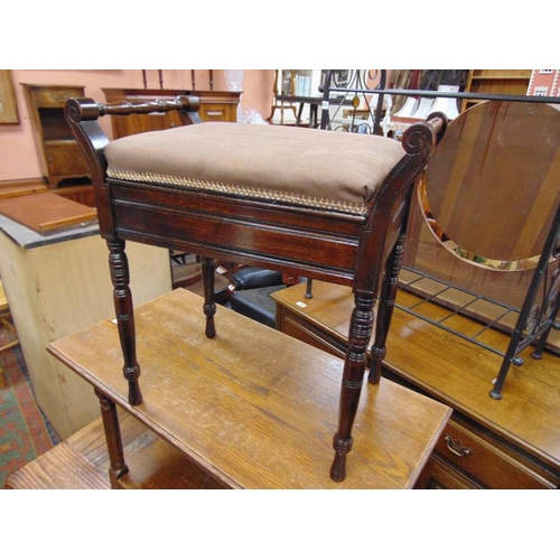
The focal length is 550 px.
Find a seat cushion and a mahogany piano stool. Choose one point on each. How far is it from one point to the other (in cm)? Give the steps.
Seat cushion: at (260, 162), depth ≈ 86.3 cm
Mahogany piano stool: at (260, 217), depth ≈ 89.8 cm
Difference across the image ≈ 8.3 cm
Depth difference = 89.8 - 86.3 = 3.5 cm
Distance = sqrt(difference across the image^2 + depth difference^2) = sqrt(8.3^2 + 3.5^2) = 9.0 cm
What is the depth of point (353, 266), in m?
0.86
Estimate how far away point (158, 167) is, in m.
0.95
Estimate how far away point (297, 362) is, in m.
1.32
